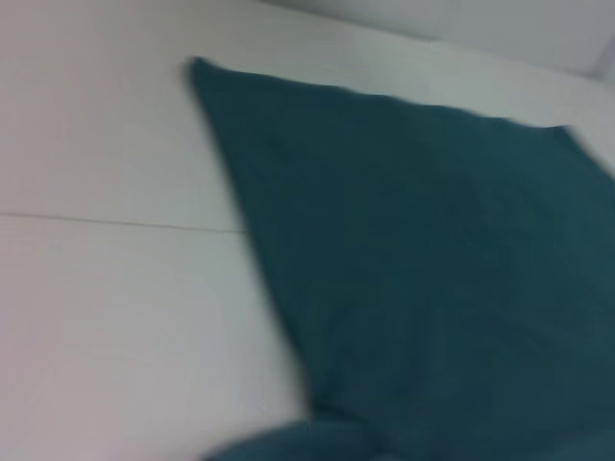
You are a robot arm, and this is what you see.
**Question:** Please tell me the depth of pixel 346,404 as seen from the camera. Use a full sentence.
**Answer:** In this image, the depth of pixel 346,404 is roughly 12.1 in.

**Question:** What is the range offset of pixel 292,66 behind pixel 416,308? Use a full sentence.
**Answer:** Along the optical axis, pixel 292,66 is offset behind pixel 416,308 by 12.6 in.

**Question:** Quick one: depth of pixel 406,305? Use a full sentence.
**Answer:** The camera sees pixel 406,305 at a depth of 15.6 in.

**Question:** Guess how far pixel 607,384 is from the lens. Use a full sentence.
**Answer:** Pixel 607,384 has a depth from the camera of 15.6 in.

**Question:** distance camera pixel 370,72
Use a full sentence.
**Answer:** The camera depth at pixel 370,72 is 31.5 in.

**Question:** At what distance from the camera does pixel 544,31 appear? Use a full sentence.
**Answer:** The distance between the camera and pixel 544,31 comes out to 42.2 in.

